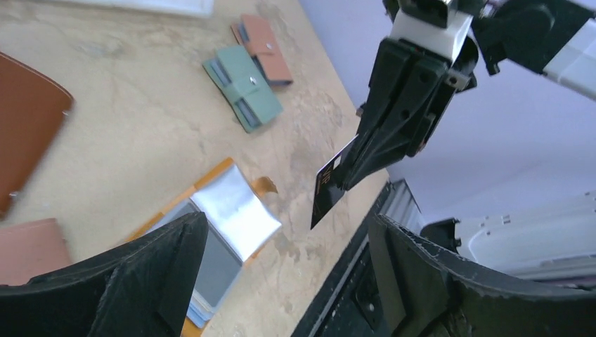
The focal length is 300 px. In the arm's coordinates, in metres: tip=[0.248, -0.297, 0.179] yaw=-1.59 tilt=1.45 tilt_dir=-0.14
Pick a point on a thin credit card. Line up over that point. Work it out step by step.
Thin credit card: pixel (329, 193)
Where the gripper would land: (140, 275)
Offset right in the picture ≈ 0.097 m
Offset up in the picture ≈ 0.068 m
Picture right, in the arm's axes = (cos(yaw), sin(yaw)) = (cos(-1.59), sin(-1.59)) = (-0.019, -1.000)
Picture up, in the arm's axes = (-sin(yaw), cos(yaw)) = (1.000, -0.019)
Move = offset right × picture right + offset up × picture up = 0.097 × (-0.019, -1.000) + 0.068 × (1.000, -0.019) = (0.066, -0.098) m
Target = tip + move = (0.248, -0.297) + (0.066, -0.098) = (0.314, -0.395) m
Distance to move = √(0.066² + (-0.098)²) = 0.118 m
Lined up to begin with (within 0.02 m)? 0.118 ≥ 0.02, so no
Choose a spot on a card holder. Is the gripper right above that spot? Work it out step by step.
Card holder: pixel (235, 74)
Where the gripper would land: (140, 275)
Offset right in the picture ≈ 0.033 m
Offset up in the picture ≈ 0.244 m
Picture right, in the arm's axes = (cos(yaw), sin(yaw)) = (cos(-1.59), sin(-1.59)) = (-0.019, -1.000)
Picture up, in the arm's axes = (-sin(yaw), cos(yaw)) = (1.000, -0.019)
Move = offset right × picture right + offset up × picture up = 0.033 × (-0.019, -1.000) + 0.244 × (1.000, -0.019) = (0.243, -0.038) m
Target = tip + move = (0.248, -0.297) + (0.243, -0.038) = (0.491, -0.335) m
Distance to move = √(0.243² + (-0.038)²) = 0.246 m
Lined up (within 0.02 m)? 0.246 ≥ 0.02, so no
